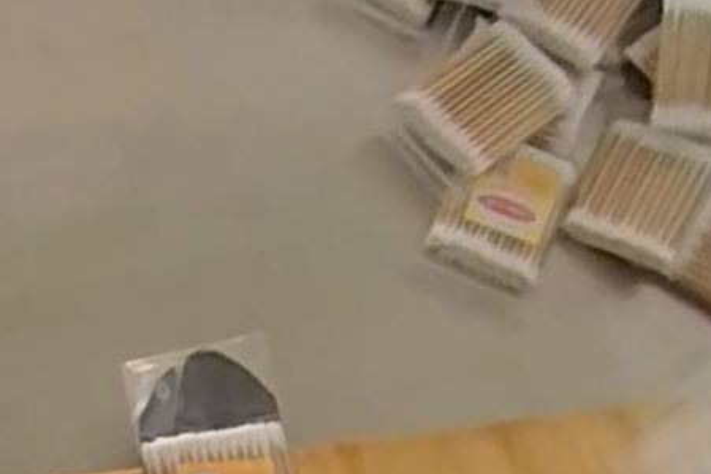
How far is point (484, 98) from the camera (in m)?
0.557
